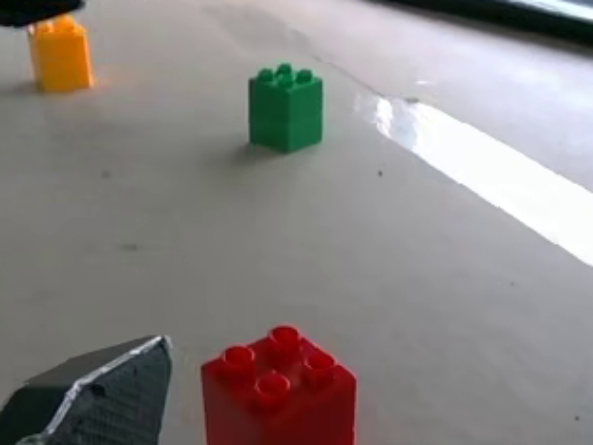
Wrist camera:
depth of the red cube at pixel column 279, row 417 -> 18.2 cm
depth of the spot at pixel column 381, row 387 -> 24.3 cm
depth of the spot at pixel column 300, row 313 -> 28.2 cm
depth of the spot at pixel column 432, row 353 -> 25.9 cm
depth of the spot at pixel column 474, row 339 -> 26.6 cm
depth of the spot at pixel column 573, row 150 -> 43.3 cm
